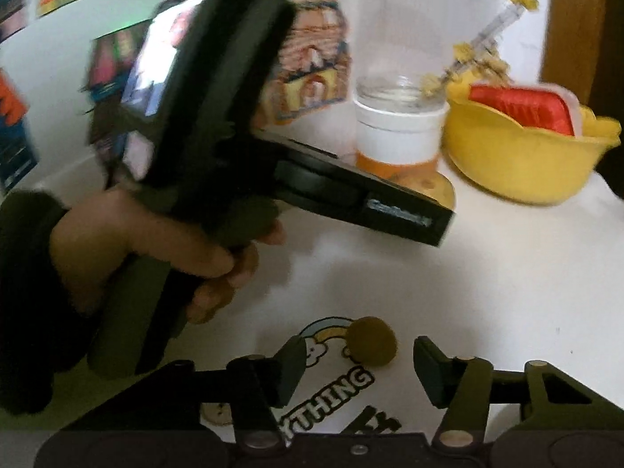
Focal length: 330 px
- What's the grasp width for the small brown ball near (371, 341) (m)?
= 0.03
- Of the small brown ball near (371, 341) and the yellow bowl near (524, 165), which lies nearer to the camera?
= small brown ball
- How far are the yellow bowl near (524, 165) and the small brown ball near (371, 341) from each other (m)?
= 0.21
